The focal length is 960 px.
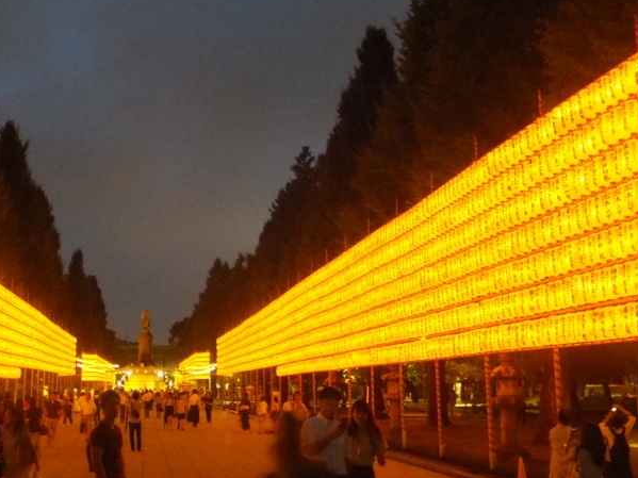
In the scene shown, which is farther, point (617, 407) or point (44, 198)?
point (44, 198)

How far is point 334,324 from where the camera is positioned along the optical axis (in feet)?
108

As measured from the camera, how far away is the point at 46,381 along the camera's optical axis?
7400cm

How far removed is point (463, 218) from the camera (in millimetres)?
20657

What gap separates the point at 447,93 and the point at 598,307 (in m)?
14.9

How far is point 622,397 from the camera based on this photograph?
54.6 metres

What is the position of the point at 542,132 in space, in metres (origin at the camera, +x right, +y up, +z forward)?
(3.71, 1.79, 16.80)

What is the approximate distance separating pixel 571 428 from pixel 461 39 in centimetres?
1810

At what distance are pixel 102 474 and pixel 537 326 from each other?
33.6ft

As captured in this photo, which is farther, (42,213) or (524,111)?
(42,213)

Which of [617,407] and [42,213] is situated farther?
[42,213]

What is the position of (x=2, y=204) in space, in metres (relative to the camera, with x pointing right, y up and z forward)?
(-16.31, 1.76, 48.29)

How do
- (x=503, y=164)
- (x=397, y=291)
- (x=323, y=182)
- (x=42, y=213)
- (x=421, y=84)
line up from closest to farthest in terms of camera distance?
(x=503, y=164) < (x=397, y=291) < (x=421, y=84) < (x=323, y=182) < (x=42, y=213)

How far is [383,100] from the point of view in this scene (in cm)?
4110

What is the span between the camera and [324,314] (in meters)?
34.8

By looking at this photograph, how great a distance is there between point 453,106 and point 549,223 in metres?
12.9

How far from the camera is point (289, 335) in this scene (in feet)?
143

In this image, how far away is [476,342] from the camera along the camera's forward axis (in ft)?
66.5

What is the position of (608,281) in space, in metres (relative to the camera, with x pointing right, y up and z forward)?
(4.23, -0.63, 14.91)

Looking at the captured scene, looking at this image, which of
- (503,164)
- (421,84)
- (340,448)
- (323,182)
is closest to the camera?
(340,448)

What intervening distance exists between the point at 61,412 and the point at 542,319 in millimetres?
41045

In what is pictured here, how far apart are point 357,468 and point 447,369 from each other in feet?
127

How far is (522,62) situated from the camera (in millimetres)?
27283
